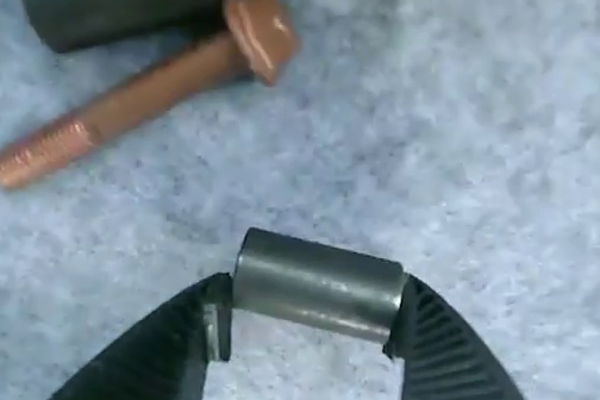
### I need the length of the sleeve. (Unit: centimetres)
3.5 centimetres.

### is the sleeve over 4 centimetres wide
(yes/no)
No.

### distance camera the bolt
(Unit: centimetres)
11.1 centimetres.

